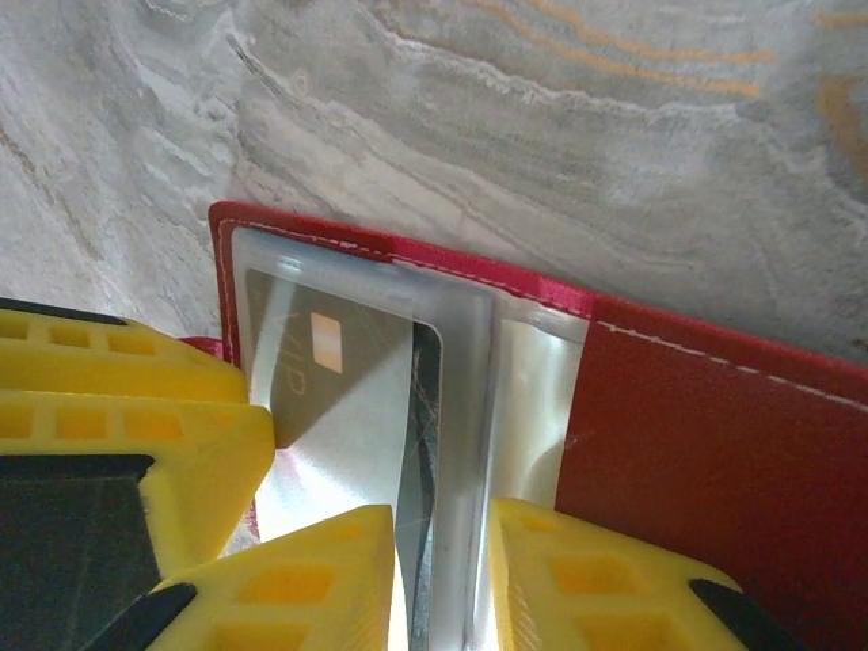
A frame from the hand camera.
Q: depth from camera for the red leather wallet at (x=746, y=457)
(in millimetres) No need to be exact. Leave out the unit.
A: 66
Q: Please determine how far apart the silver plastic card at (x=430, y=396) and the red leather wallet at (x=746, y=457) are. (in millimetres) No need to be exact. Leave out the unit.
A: 49
